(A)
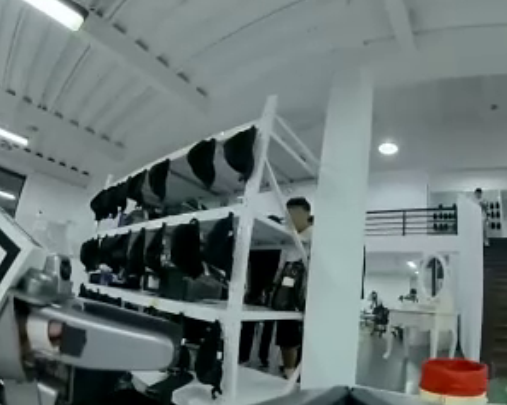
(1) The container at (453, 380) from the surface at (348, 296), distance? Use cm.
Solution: 84
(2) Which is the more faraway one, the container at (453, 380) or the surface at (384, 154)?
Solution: surface at (384, 154)
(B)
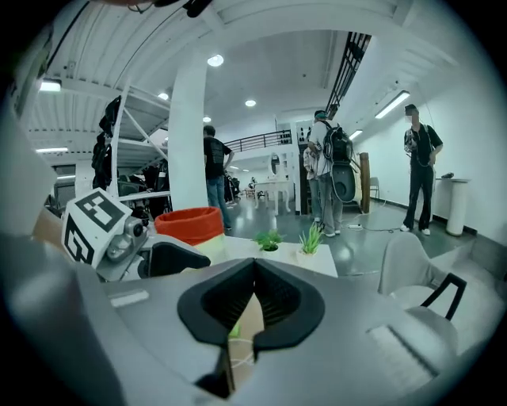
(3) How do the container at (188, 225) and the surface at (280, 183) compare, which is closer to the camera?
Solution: container at (188, 225)
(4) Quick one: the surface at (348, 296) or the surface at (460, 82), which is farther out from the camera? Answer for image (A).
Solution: surface at (460, 82)
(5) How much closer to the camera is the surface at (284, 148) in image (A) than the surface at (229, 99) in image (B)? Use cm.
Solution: 343
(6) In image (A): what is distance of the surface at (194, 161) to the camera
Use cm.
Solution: 131
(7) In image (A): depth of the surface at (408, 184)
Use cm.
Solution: 660
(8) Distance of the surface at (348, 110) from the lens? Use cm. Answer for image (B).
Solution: 209
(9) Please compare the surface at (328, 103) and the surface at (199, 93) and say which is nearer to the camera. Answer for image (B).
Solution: surface at (199, 93)
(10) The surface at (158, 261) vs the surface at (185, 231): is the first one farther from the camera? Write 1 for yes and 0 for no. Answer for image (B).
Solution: 0
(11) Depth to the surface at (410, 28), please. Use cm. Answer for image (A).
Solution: 143
